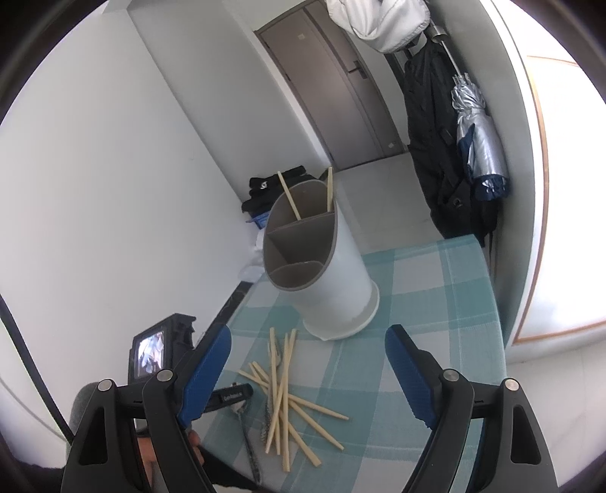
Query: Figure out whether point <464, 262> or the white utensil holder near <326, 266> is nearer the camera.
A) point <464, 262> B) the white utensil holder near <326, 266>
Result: B
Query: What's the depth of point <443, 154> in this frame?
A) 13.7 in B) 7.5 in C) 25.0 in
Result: A
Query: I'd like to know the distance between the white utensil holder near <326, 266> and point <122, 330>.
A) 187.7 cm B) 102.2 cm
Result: B
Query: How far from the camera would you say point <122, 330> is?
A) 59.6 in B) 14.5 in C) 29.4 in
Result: C
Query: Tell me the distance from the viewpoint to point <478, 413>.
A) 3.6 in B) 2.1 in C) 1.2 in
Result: B
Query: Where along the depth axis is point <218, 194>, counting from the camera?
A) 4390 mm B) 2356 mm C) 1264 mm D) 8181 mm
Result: C
